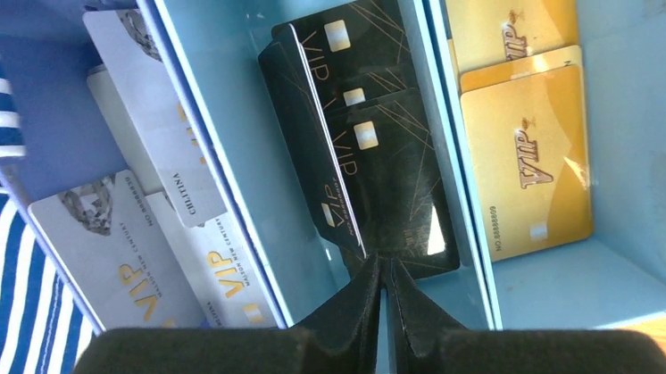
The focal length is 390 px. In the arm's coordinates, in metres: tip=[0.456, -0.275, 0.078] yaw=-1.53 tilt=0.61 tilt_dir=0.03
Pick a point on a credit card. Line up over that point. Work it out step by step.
Credit card: at (523, 113)
Where the gripper would land: (383, 237)
Gap right in the image ≈ 0.062 m
Gap up in the image ≈ 0.058 m
Image right, in the arm's axes = (cos(yaw), sin(yaw)) = (cos(-1.53), sin(-1.53)) = (0.041, -0.999)
Image up, in the arm's axes = (-sin(yaw), cos(yaw)) = (0.999, 0.041)
Move = gap right × image right + gap up × image up = 0.062 × (0.041, -0.999) + 0.058 × (0.999, 0.041) = (0.060, -0.060) m
Goal = tip + move = (0.456, -0.275) + (0.060, -0.060) = (0.516, -0.335) m
Distance to move = √(0.060² + (-0.060)²) = 0.085 m
Lined up already (within 0.02 m)? 0.085 ≥ 0.02, so no
